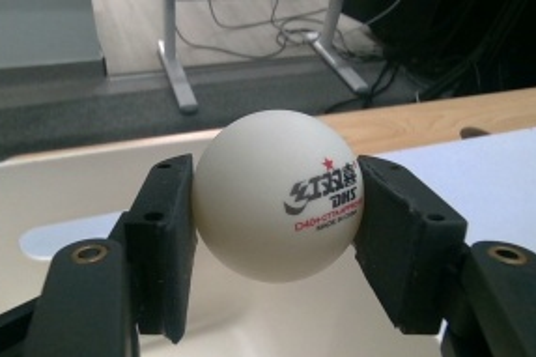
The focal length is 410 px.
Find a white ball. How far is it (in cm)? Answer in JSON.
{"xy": [277, 197], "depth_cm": 9.6}
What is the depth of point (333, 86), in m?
1.821
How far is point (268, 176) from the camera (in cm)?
9.6
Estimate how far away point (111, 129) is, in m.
1.422
